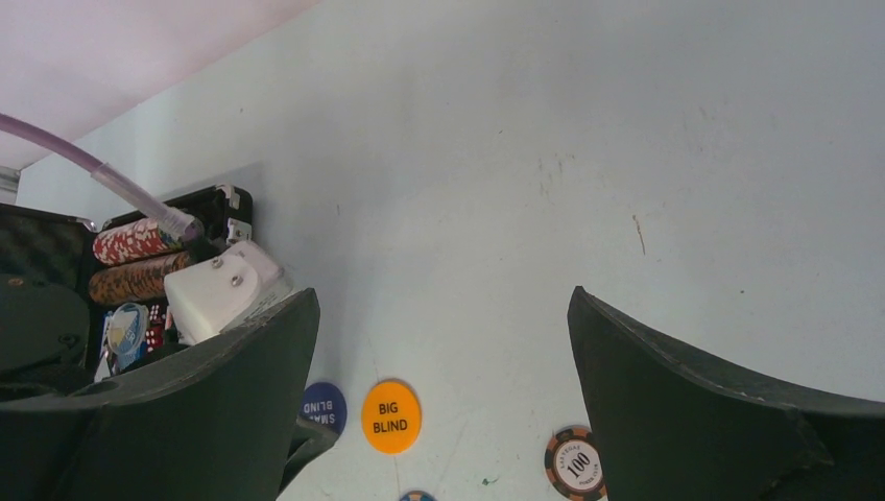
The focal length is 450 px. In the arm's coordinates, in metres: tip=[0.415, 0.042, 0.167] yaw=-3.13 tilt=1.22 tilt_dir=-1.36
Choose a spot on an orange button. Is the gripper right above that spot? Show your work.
Orange button: at (391, 409)
Going straight down, the gripper lands at: (558, 337)
Error right in the picture ≈ -0.121 m
Error up in the picture ≈ -0.046 m
Picture right, in the arm's axes = (cos(yaw), sin(yaw)) = (cos(-3.13), sin(-3.13)) = (-1.000, -0.012)
Picture up, in the arm's axes = (-sin(yaw), cos(yaw)) = (0.012, -1.000)
Move = error right × picture right + error up × picture up = -0.121 × (-1.000, -0.012) + (-0.046) × (0.012, -1.000) = (0.120, 0.047) m
Target = tip + move = (0.415, 0.042) + (0.120, 0.047) = (0.535, 0.089) m
Distance to move = √(0.120² + 0.047²) = 0.129 m
Lined up (within 0.02 m)? 0.129 ≥ 0.02, so no
